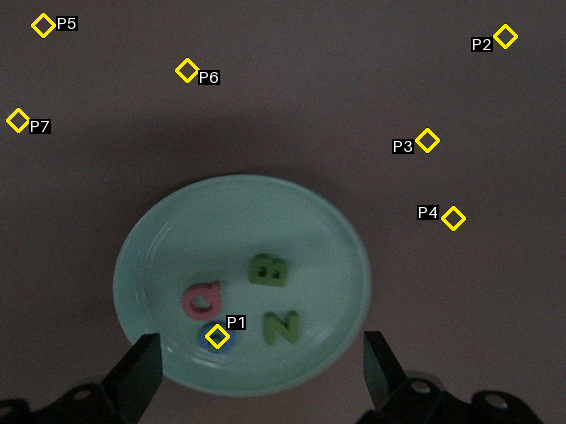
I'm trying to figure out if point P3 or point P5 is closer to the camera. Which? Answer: Point P5
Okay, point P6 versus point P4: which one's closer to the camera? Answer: Point P6
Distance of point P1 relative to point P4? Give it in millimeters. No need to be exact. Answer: Roughly 228 millimeters
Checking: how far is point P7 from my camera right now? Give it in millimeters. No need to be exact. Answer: Roughly 233 millimeters
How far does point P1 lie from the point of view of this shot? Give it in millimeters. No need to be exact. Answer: Roughly 299 millimeters
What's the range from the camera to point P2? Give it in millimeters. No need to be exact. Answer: Roughly 245 millimeters
